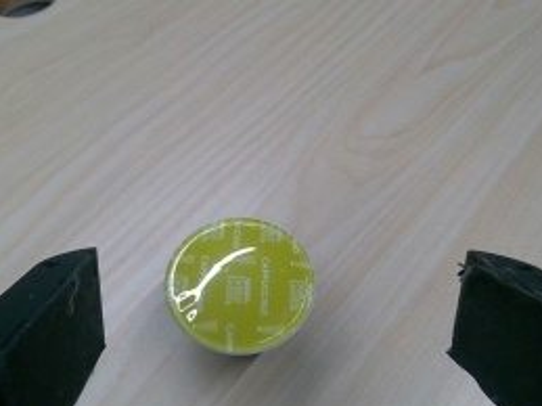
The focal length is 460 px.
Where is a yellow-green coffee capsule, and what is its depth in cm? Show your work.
Location: (239, 277)
Opposite edges: (166, 286), (312, 286)
Size in pixels = 312 − 166 = 146 px
True size ≈ 5.1 cm
Depth = focal length × true size / size in pixels = 460 × 5.1 / 146 = 16.1 cm
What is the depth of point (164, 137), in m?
0.25
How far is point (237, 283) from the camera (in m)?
0.16
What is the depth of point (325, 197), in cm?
22.4
